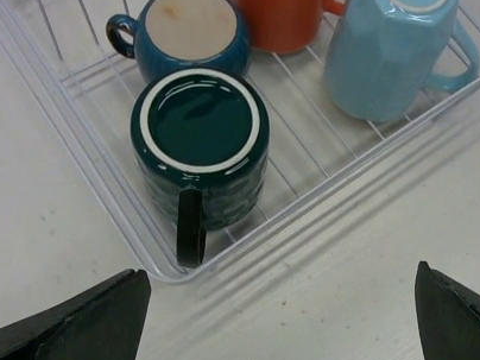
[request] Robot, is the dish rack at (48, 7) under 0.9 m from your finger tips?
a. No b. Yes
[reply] b
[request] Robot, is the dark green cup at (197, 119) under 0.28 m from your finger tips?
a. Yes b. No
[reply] a
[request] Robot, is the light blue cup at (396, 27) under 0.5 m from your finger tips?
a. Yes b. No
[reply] a
